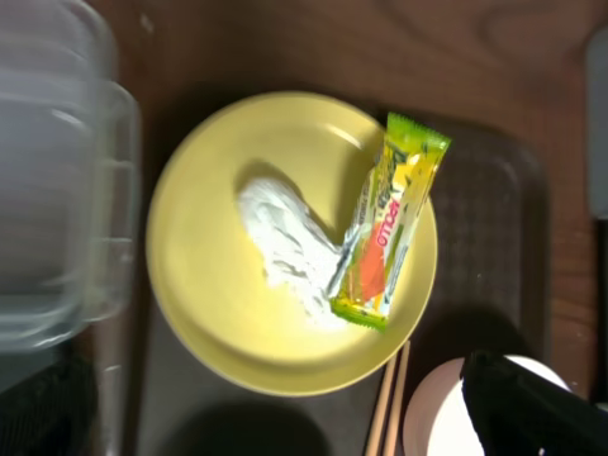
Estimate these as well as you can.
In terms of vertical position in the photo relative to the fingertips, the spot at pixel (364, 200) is further up.
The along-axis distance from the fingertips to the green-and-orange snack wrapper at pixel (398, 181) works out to 6.8 inches.
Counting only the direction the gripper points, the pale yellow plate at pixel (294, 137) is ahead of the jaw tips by 7.7 inches.
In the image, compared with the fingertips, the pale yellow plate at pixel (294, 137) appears higher.
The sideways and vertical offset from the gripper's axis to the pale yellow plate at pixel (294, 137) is 0.5 inches right and 0.3 inches up.
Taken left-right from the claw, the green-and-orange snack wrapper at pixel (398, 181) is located 3.0 inches right.
